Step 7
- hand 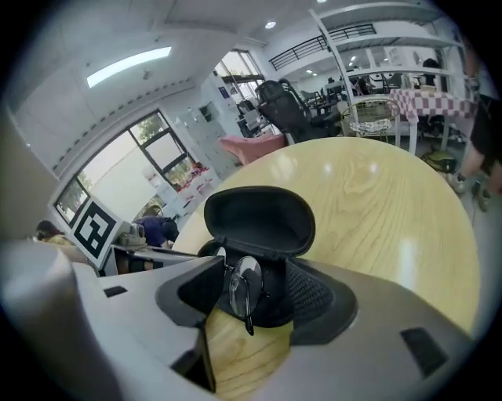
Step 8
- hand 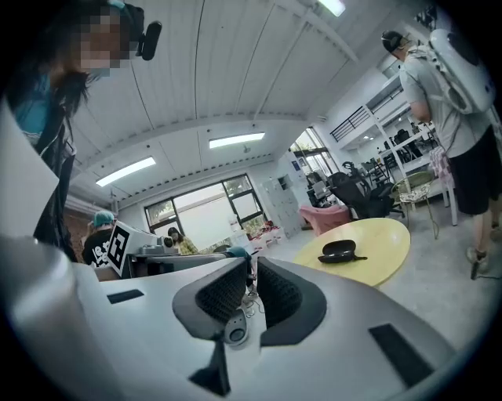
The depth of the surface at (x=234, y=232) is three hundred three centimetres.
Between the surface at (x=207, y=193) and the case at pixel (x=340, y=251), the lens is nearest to the case at pixel (x=340, y=251).
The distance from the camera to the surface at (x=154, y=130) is one hundred forty-two centimetres.
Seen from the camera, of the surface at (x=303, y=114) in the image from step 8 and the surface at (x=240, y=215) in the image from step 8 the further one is the surface at (x=240, y=215) in the image from step 8.
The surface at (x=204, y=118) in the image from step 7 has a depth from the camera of two hundred forty-four centimetres.
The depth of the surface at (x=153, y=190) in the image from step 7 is two hundred forty-six centimetres.
